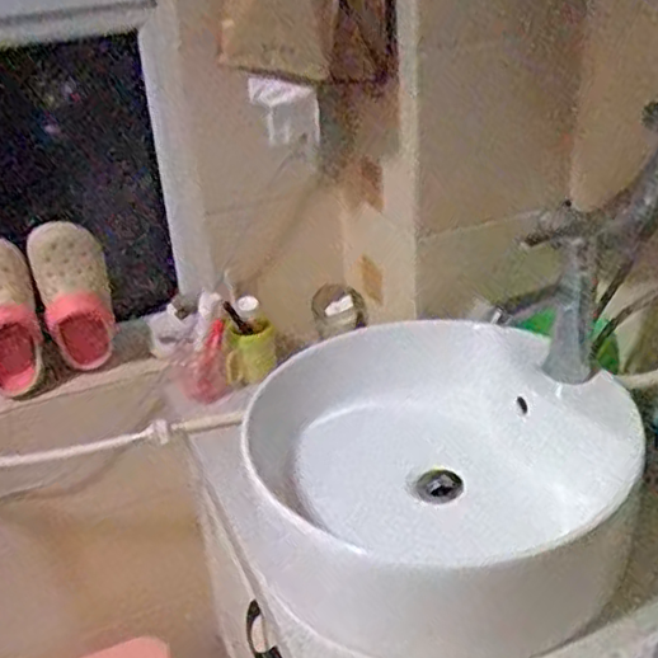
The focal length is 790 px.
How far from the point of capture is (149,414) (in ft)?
4.296

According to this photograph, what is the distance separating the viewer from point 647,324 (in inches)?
42.04

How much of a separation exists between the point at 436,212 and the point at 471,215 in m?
0.057

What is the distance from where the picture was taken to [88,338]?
1356 millimetres

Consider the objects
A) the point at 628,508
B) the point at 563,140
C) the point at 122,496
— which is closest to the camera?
the point at 628,508

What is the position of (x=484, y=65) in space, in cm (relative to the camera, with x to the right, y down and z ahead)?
(20.5, -34.7, 104.2)

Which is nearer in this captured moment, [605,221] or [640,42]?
[605,221]

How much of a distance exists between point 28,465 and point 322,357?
520 mm

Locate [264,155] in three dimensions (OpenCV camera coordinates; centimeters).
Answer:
(-9.6, -26.1, 119.2)

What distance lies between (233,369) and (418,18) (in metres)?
0.618

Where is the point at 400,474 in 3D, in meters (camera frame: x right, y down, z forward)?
(0.093, 0.188, 1.026)

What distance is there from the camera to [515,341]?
103.4cm

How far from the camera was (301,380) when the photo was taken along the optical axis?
3.558 ft

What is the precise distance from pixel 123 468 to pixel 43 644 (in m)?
0.444

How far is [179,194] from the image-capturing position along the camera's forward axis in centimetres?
126.5

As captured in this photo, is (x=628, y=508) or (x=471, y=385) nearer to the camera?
(x=628, y=508)

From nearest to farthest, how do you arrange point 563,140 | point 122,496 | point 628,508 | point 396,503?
point 628,508 → point 396,503 → point 563,140 → point 122,496

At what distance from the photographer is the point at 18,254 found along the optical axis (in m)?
1.233

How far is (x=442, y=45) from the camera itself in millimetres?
998

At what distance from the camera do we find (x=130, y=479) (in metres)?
1.388

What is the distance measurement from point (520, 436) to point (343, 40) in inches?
21.65

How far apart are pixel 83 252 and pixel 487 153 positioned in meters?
0.644

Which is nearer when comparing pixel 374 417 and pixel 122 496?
pixel 374 417
